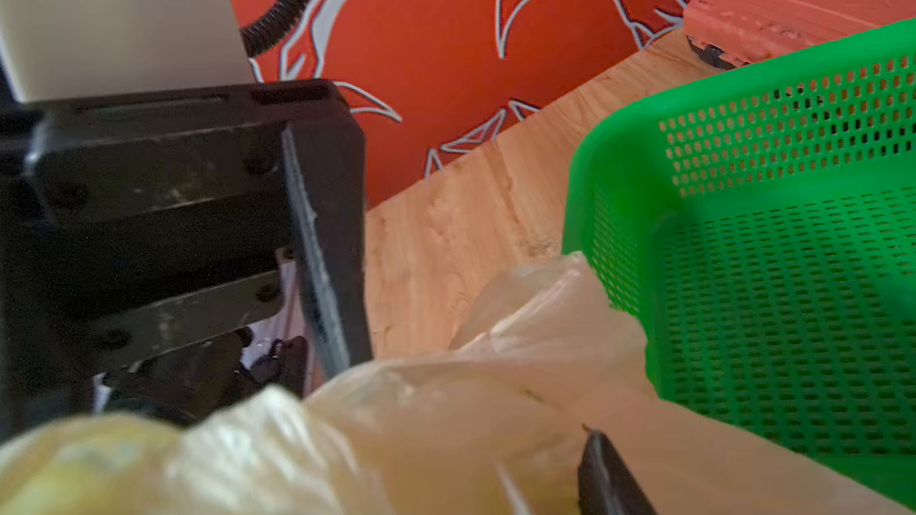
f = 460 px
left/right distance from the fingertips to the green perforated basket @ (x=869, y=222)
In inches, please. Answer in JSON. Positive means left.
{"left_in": -10.1}
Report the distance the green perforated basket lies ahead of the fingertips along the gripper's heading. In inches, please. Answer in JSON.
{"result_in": 8.6}
